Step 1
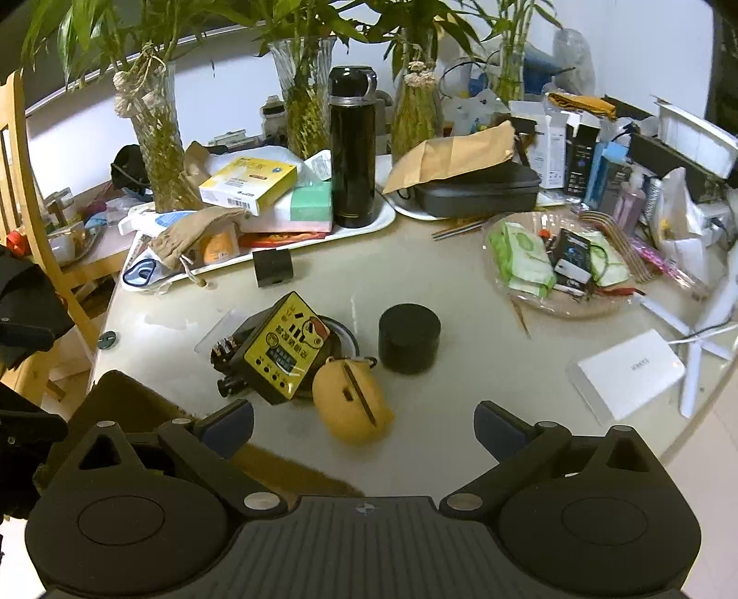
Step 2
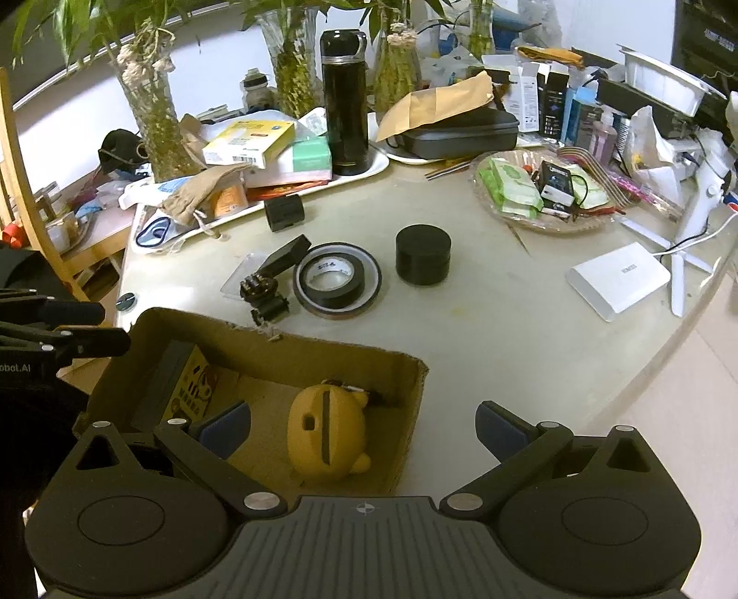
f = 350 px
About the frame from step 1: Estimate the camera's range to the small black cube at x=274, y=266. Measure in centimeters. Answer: 40.2 centimeters
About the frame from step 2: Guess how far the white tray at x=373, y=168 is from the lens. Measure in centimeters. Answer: 52.5 centimeters
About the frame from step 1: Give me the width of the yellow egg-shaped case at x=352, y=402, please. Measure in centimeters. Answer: 5.4 centimeters
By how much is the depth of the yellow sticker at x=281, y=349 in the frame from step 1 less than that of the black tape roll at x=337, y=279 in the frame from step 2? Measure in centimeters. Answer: 9.8 centimeters
